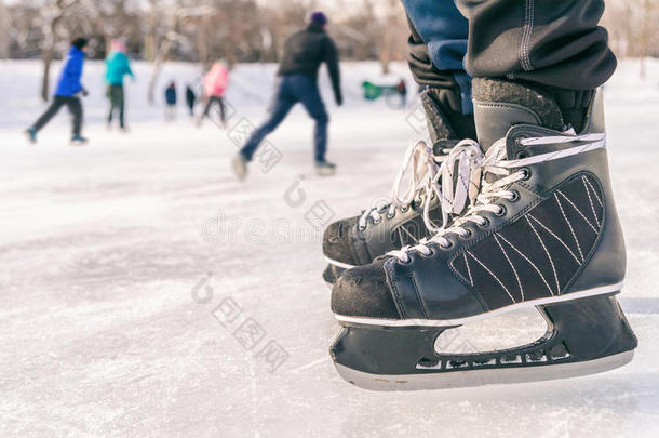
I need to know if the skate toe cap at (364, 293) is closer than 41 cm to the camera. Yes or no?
no
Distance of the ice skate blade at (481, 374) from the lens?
88.9 cm
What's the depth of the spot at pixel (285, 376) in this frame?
94.5 cm
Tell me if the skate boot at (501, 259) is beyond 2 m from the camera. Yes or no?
no
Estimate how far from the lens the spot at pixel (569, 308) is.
91.1 cm
